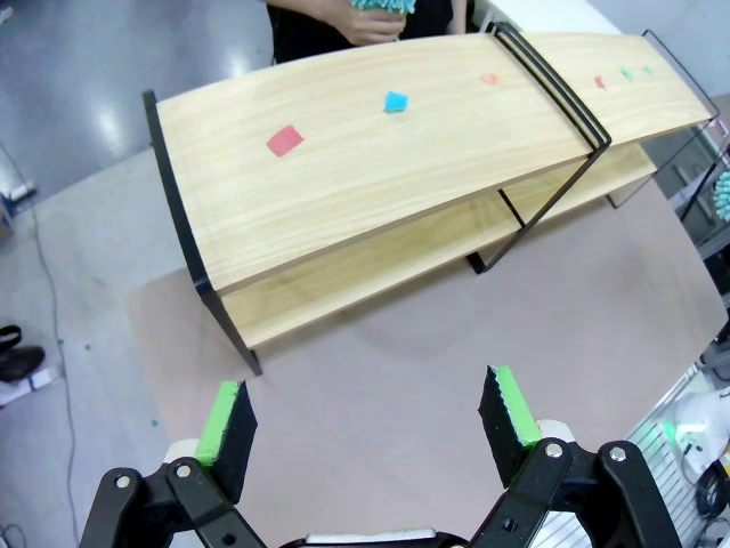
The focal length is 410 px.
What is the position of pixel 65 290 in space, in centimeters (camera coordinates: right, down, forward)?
(-119.8, 4.2, 134.7)

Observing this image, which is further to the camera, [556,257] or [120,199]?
[120,199]

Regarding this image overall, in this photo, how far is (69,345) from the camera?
1.27m

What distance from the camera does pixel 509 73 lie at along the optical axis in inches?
15.97

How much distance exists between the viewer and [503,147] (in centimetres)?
35.8

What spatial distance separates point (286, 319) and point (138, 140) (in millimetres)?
1664

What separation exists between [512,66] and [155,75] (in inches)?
78.95

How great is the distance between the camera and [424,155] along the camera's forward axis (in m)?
0.34

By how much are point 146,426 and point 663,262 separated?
159.7 centimetres

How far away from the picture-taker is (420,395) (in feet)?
1.99

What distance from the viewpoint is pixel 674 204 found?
5.209 feet

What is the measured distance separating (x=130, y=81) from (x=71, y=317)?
1.25m

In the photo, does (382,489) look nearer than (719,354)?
Yes

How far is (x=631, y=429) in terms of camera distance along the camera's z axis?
24.71 inches

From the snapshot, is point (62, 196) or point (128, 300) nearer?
point (128, 300)

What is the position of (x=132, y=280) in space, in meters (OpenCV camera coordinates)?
(-0.891, 0.001, 1.413)

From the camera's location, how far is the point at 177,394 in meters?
0.55
